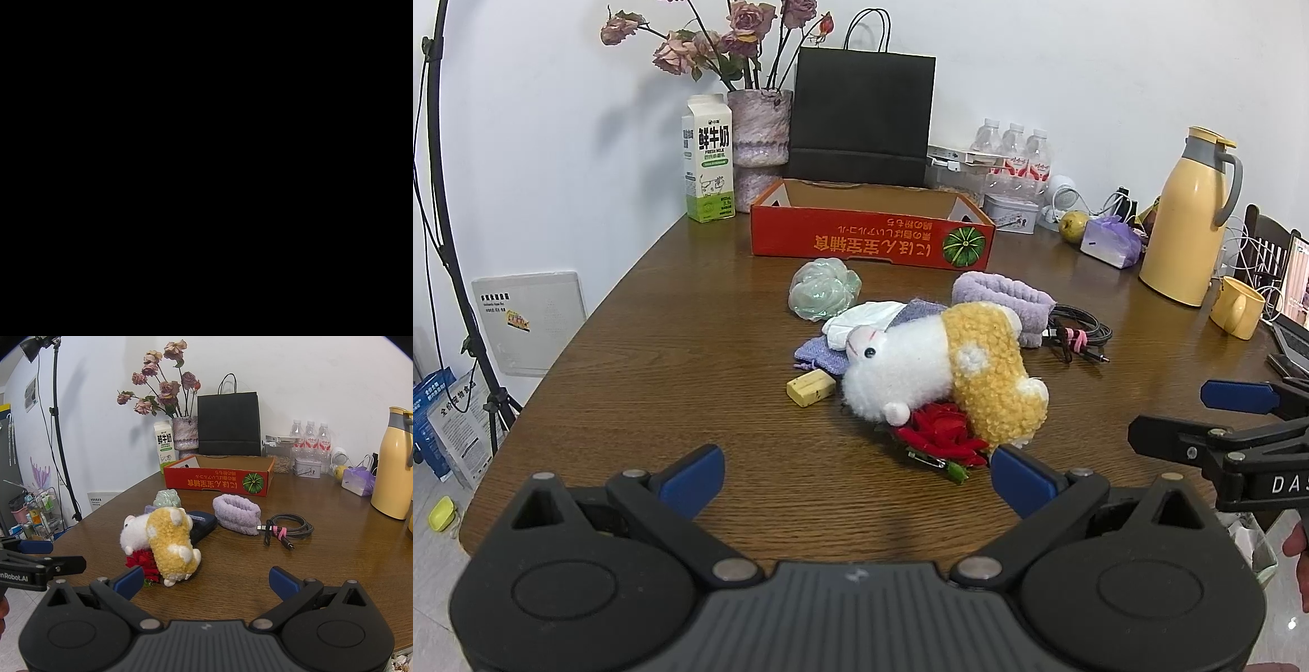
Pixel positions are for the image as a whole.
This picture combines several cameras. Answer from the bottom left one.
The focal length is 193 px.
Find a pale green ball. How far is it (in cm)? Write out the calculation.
Location: (167, 498)
Edge pixels: (155, 498), (179, 498)
Size in the image = 179 - 155 = 24 px
Physical size: about 5.6 cm
Distance from the camera = focal length * physical size / size in the image = 193 * 5.6 / 24 = 45.0 cm
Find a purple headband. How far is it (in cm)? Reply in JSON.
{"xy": [236, 513], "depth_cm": 32.7}
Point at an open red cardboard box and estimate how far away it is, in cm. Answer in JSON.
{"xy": [219, 480], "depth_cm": 53.0}
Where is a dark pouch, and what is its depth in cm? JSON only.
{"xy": [202, 523], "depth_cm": 34.8}
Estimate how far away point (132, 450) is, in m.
0.98
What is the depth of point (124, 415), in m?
0.89
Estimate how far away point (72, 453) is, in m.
1.12
